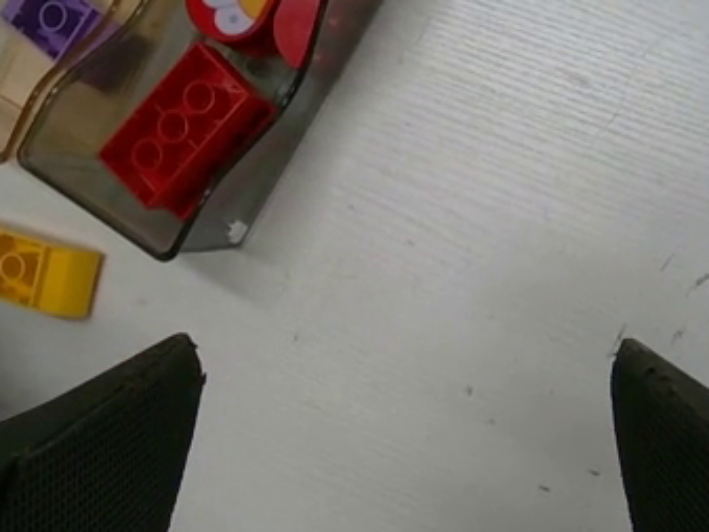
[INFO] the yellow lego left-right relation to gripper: Left.
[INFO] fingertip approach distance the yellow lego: 15.5cm.
